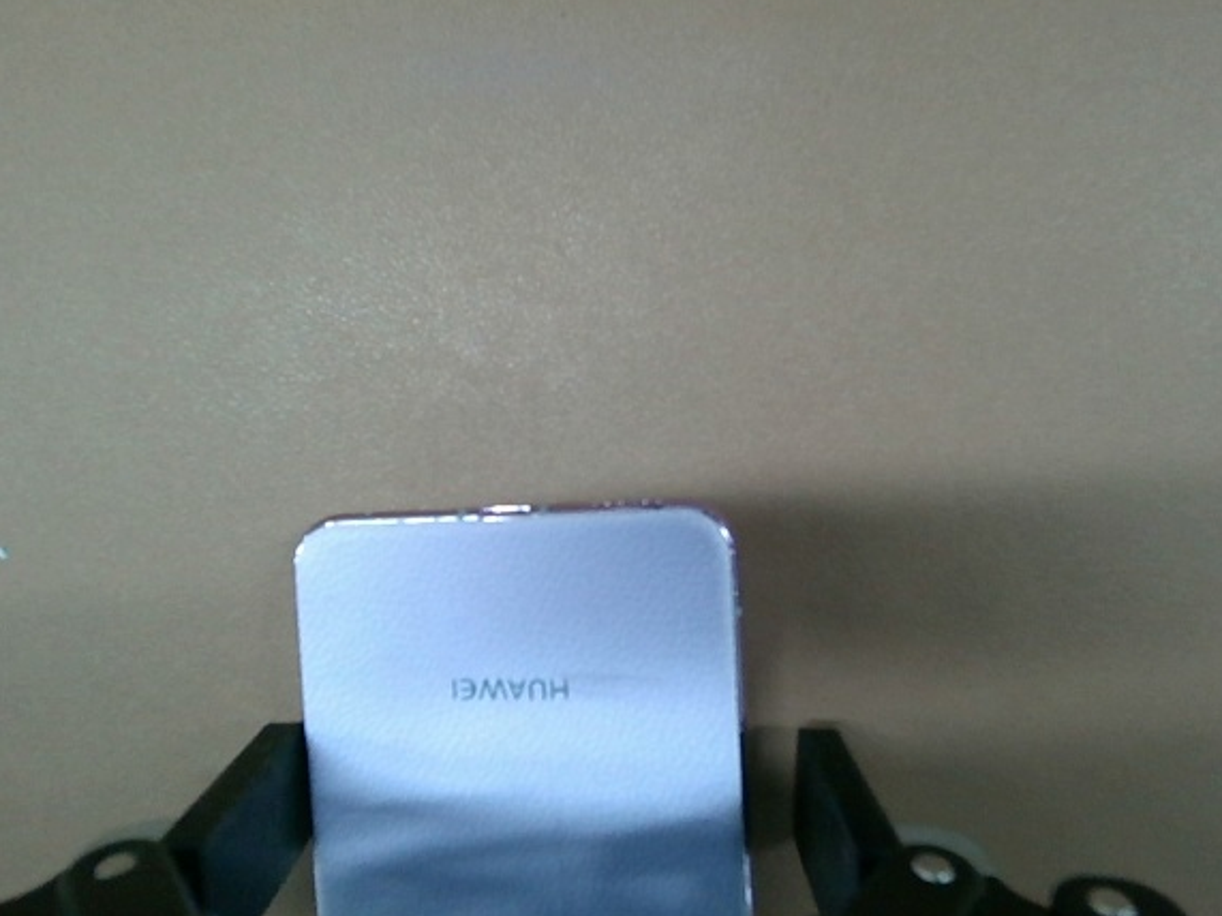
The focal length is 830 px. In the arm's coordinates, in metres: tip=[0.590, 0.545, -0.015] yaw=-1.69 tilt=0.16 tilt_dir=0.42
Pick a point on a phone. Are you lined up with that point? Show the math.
Phone: pixel (525, 724)
Going straight down, the gripper lands at: (562, 749)
Offset right in the picture ≈ -0.002 m
Offset up in the picture ≈ 0.015 m
Picture right, in the arm's axes = (cos(yaw), sin(yaw)) = (cos(-1.69), sin(-1.69)) = (-0.119, -0.993)
Picture up, in the arm's axes = (-sin(yaw), cos(yaw)) = (0.993, -0.119)
Move = offset right × picture right + offset up × picture up = -0.002 × (-0.119, -0.993) + 0.015 × (0.993, -0.119) = (0.015, 0.000) m
Target = tip + move = (0.590, 0.545) + (0.015, 0.000) = (0.605, 0.545) m
Distance to move = √(0.015² + 0.000²) = 0.015 m
Lined up (within 0.02 m)? 0.015 < 0.02, so yes
